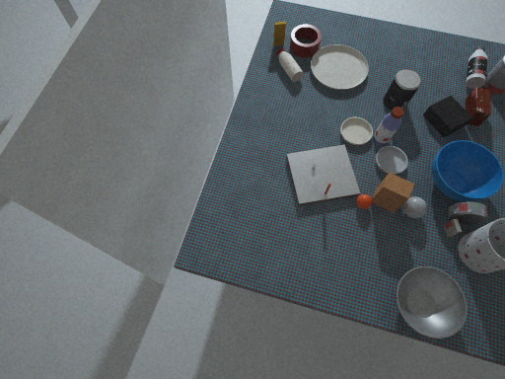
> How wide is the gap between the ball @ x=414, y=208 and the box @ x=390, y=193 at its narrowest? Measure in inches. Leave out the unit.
0.4
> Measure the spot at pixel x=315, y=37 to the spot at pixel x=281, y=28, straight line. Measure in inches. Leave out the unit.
5.0
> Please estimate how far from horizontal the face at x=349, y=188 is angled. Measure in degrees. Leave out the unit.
0
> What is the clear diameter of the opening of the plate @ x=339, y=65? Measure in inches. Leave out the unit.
7.2
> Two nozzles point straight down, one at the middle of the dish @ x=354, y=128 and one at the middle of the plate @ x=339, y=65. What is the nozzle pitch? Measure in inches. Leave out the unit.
9.7
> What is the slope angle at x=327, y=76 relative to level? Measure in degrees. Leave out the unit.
0
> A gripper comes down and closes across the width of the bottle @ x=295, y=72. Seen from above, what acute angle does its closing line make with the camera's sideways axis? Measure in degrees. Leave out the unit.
26
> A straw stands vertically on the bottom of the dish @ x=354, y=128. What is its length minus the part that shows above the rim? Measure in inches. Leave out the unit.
0.5
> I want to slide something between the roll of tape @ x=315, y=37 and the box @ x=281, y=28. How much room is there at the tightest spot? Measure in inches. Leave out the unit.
0.8
